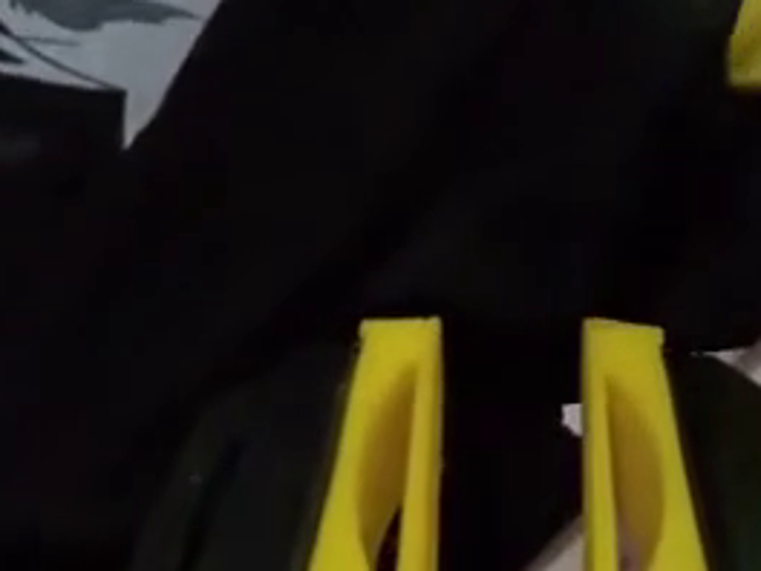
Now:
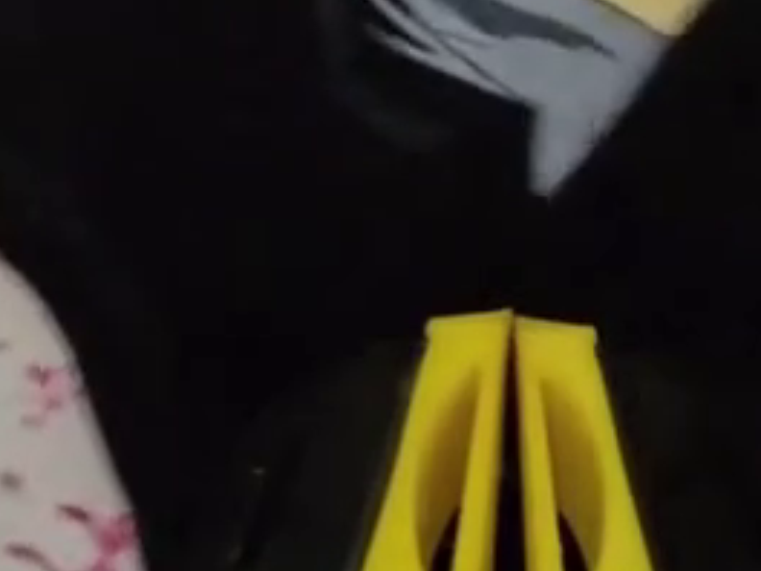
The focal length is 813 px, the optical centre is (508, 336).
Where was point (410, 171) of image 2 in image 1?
[4, 184]
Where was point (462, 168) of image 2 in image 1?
[70, 169]
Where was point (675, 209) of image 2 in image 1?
[260, 158]
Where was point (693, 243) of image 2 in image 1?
[281, 190]
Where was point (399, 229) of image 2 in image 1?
out of view
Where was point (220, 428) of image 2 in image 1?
out of view
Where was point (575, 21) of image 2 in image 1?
out of view
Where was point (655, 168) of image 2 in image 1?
[236, 122]
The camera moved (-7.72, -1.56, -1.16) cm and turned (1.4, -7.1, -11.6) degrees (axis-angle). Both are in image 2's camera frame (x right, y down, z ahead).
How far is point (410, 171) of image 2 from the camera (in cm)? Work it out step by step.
In image 1: (4, 184)
Lens distortion: too large to triangulate
Depth by eye: about 23.0 cm
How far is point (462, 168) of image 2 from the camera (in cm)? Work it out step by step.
In image 1: (70, 169)
Lens distortion: too large to triangulate
Depth by eye: about 23.1 cm
